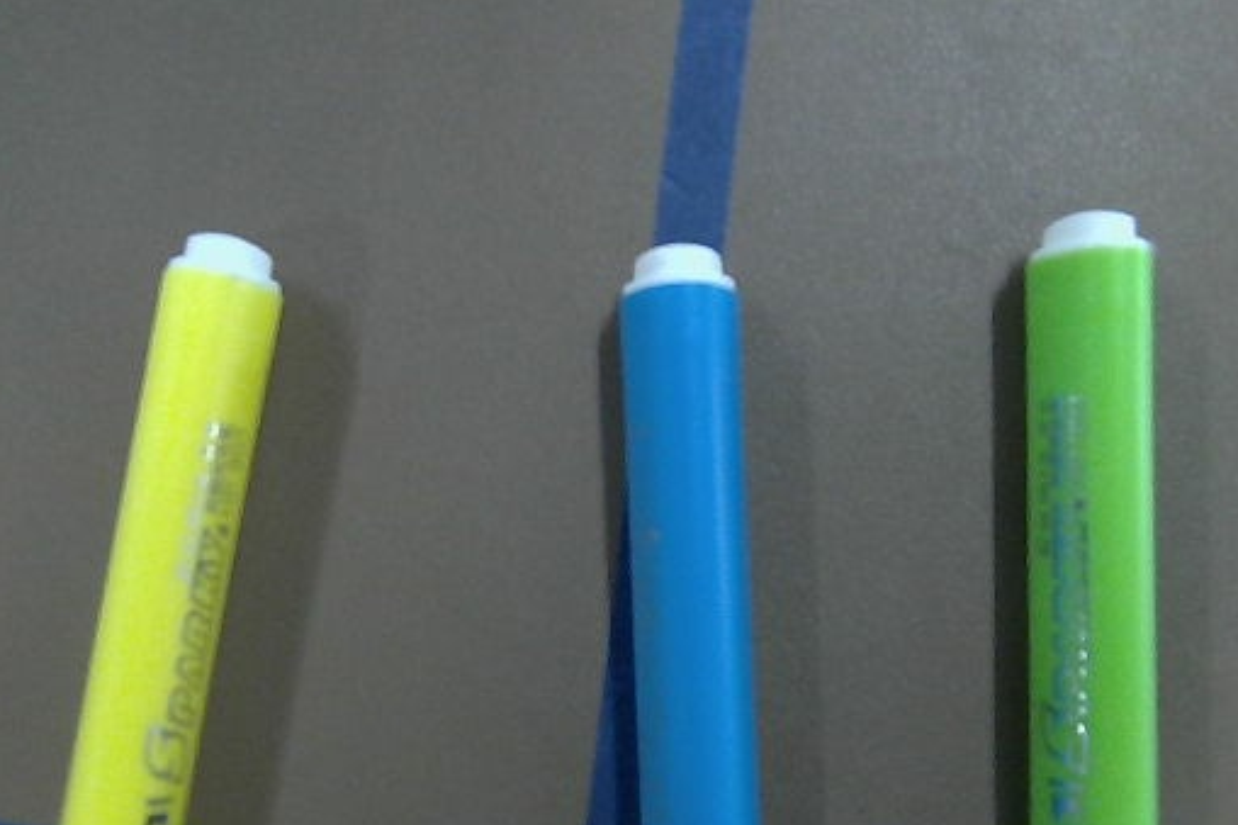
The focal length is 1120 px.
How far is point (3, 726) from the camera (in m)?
0.156
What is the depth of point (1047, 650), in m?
0.143
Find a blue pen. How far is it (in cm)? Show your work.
Location: (679, 302)
Opposite edges: (636, 648), (748, 643)
Span in pixels = √((748 - 636)² + (648 - 643)²) = 112 px
Physical span ≈ 1.4 cm
Depth = focal length · physical span / span in pixels = 1120 · 1.4 / 112 = 14.0 cm
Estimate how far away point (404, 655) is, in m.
0.154
